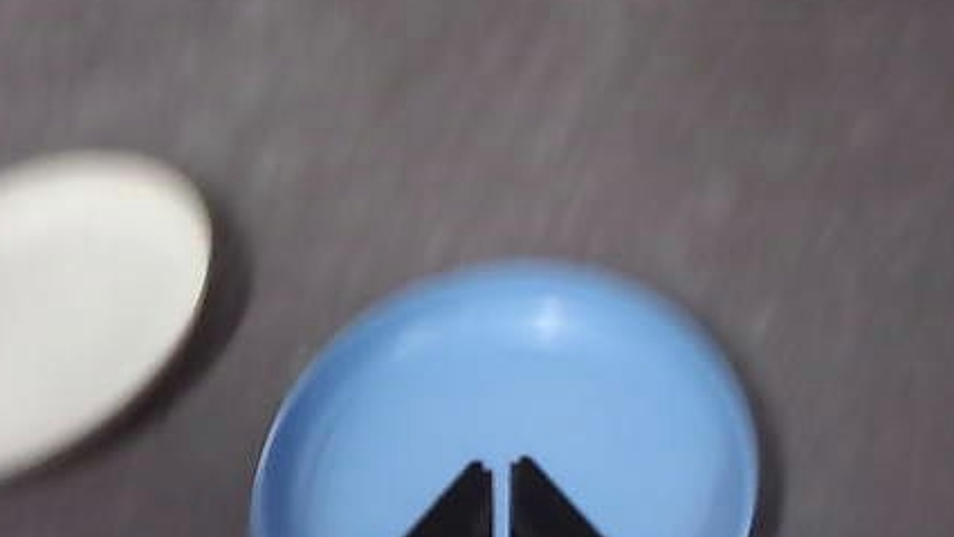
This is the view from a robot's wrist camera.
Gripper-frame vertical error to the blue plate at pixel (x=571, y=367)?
down 13.8 cm

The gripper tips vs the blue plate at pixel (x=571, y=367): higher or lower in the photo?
lower

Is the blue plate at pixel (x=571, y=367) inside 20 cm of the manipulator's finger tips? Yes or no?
no

